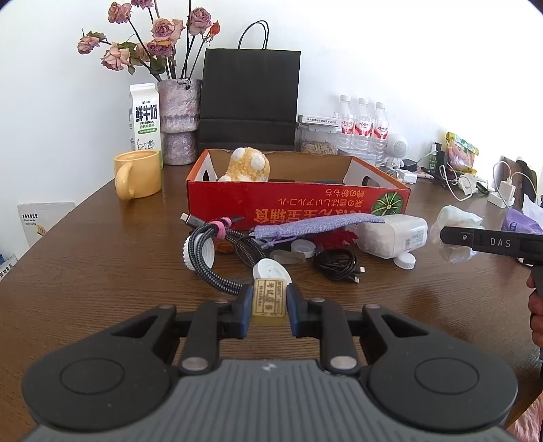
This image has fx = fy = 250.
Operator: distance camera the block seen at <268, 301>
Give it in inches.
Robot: 5.2
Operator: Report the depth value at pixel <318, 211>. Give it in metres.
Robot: 0.346
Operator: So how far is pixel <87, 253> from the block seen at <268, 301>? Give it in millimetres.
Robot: 279
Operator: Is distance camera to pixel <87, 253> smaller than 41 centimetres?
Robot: yes
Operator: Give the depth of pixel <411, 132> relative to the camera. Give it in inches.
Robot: 30.2
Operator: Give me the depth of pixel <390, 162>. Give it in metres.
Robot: 0.768
